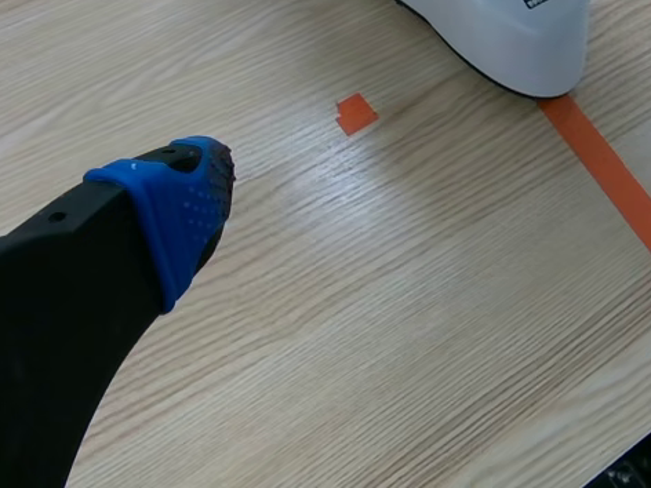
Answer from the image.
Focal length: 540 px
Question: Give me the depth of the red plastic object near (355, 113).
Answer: 29.2 cm.

